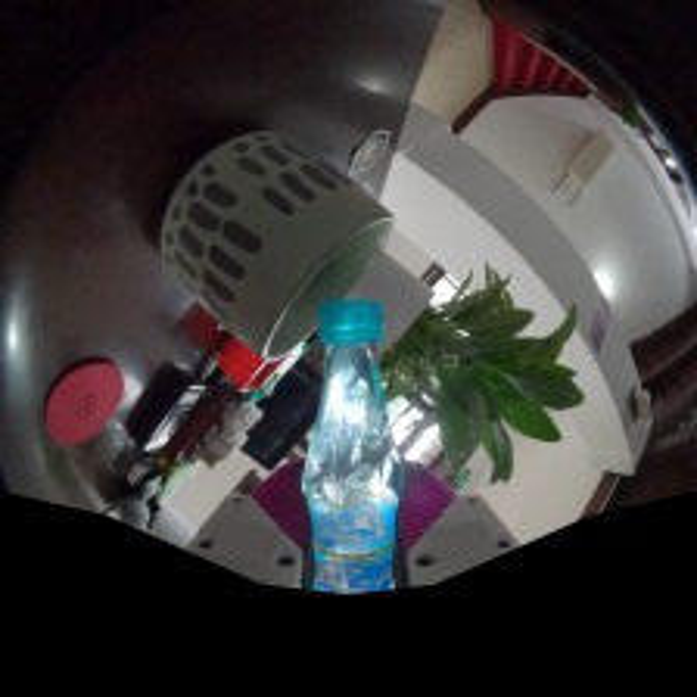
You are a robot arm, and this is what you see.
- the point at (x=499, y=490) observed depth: 270 centimeters
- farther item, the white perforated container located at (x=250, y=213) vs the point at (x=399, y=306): The point at (x=399, y=306)
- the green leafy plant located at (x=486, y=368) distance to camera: 39 centimeters
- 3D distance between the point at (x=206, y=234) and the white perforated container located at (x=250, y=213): 2 centimeters
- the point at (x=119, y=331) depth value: 12 centimeters
